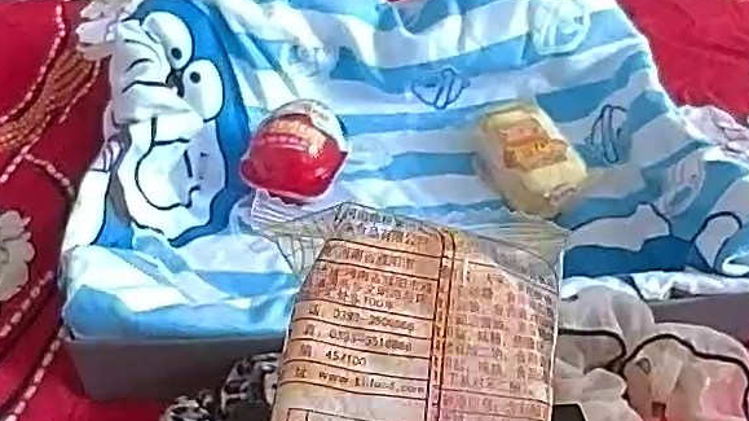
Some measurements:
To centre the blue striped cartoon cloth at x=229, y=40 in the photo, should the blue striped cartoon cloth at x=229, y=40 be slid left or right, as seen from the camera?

Right.

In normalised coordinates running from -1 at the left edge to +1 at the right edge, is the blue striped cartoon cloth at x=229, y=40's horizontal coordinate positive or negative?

Negative.

